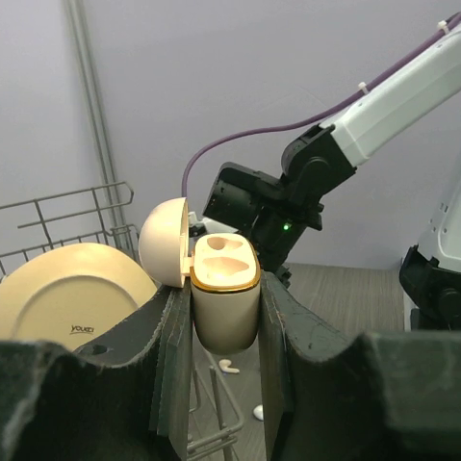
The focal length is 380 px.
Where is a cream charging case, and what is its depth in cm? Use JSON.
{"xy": [221, 268], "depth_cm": 12.2}
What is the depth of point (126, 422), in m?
0.06
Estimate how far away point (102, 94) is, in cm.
92.7
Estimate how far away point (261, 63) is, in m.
0.77
